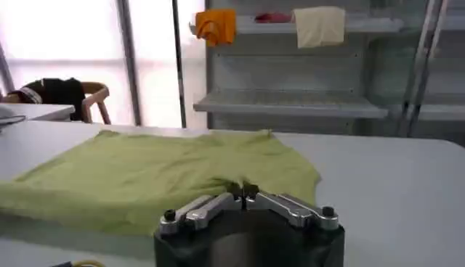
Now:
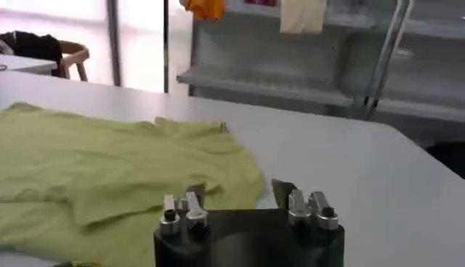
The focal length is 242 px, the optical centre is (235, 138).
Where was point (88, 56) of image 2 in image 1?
[108, 94]
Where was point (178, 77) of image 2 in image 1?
[195, 106]
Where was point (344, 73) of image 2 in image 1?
[372, 82]
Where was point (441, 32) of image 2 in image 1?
out of view
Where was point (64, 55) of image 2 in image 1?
[86, 95]
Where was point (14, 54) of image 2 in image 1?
[41, 101]
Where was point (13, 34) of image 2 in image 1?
[41, 82]
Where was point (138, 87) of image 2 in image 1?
[158, 118]
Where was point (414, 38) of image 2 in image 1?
[452, 34]
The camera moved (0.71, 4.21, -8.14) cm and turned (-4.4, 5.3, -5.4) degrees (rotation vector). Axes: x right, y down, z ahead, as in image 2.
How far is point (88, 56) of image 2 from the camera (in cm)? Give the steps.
In image 1: (108, 94)
Lens distortion: small
With the camera's turn undone = (108, 94) rotated by (4.4, -5.3, 5.4) degrees = (81, 58)
Parallax in x = 81 - 88 = -7 px, too small to triangulate
Depth by eye ~ 162.9 cm
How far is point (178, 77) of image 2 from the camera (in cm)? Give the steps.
In image 1: (195, 106)
Lens distortion: small
With the camera's turn undone = (195, 106) rotated by (4.4, -5.3, 5.4) degrees = (175, 81)
Parallax in y = 81 - 77 = 4 px, too small to triangulate
Depth by eye ~ 125.4 cm
